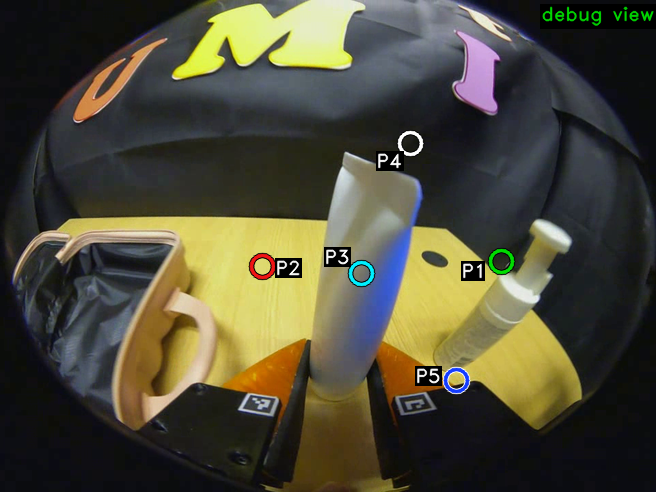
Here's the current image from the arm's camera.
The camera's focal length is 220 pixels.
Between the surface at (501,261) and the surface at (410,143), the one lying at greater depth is the surface at (501,261).
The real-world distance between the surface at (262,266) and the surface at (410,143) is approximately 0.36 m.
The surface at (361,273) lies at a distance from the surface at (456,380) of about 0.20 m.
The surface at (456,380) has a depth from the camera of 0.15 m.
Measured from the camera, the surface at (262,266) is 0.28 m away.
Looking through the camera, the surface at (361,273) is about 0.07 m away.
